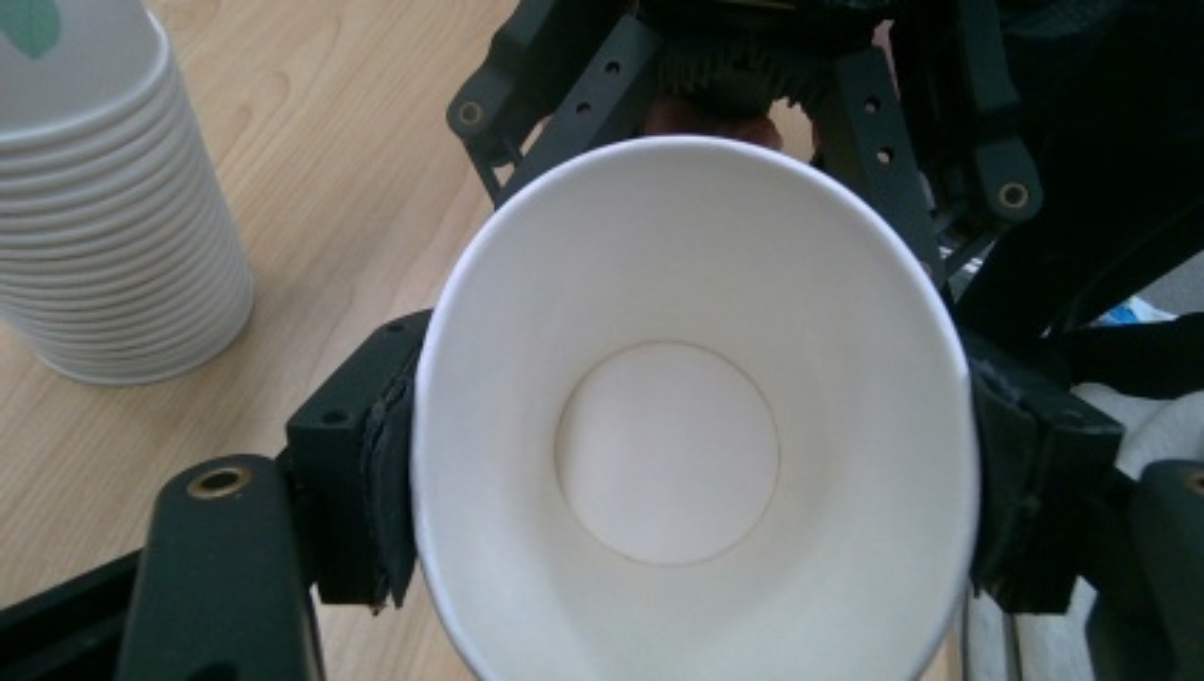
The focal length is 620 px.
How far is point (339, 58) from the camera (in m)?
0.34
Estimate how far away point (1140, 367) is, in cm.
28.5
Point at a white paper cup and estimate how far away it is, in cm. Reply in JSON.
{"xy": [697, 472], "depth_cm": 10.6}
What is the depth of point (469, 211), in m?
0.29
